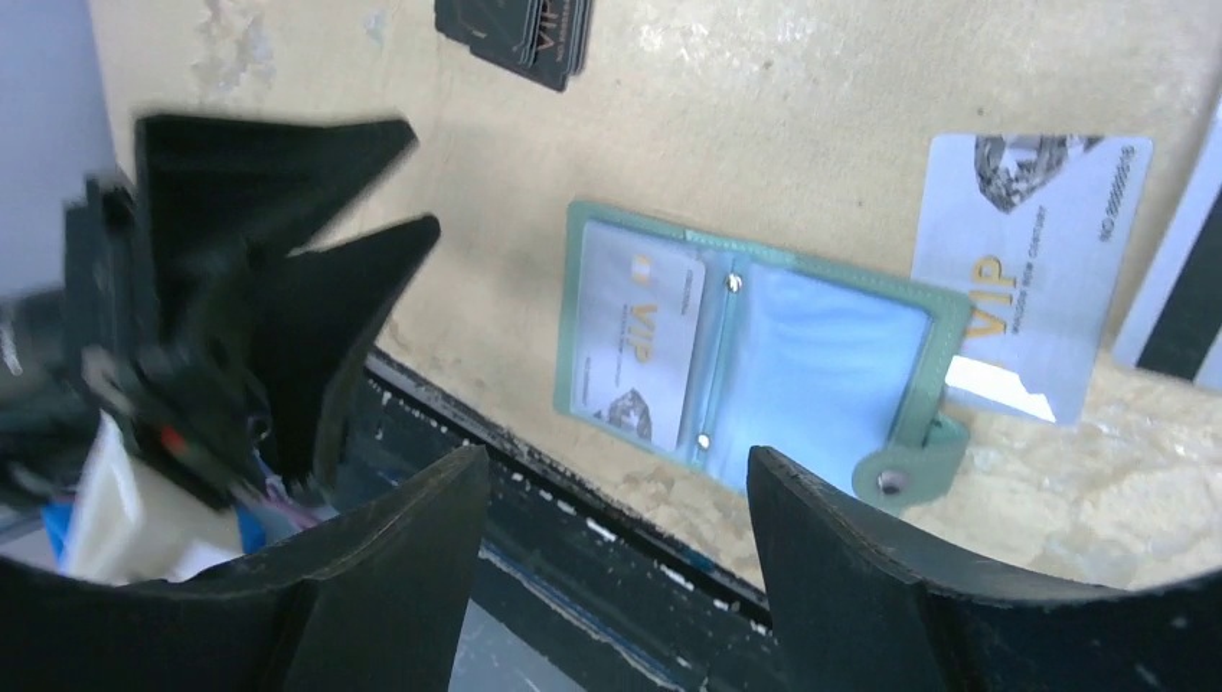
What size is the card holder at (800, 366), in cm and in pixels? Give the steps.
Real size: about 15.8 cm
Endpoints: (561, 321), (938, 413)
Size in the image = sqrt((938 - 561)^2 + (413 - 321)^2) = 388 px
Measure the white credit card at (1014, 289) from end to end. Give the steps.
Real size: about 8.4 cm
Endpoints: (991, 408), (1044, 135)
Size in the image = sqrt((1044 - 991)^2 + (408 - 135)^2) = 278 px
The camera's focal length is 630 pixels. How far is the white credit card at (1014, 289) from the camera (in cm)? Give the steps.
Distance = focal length * real size / size in the image = 630 * 8.4 / 278 = 19.0 cm
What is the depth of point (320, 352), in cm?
22.1
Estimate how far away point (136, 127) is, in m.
0.184
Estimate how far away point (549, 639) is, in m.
0.362
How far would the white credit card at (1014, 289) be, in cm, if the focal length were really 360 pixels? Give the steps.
Distance = focal length * real size / size in the image = 360 * 8.4 / 278 = 10.9 cm
